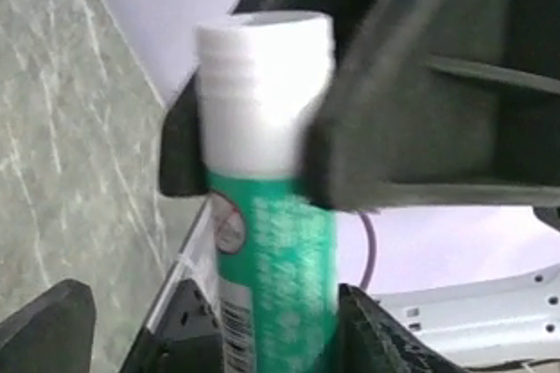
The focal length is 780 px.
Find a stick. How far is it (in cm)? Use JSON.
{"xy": [273, 275], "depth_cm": 11.7}
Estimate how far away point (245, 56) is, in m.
0.105
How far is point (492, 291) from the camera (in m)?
0.526
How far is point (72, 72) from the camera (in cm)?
64.1
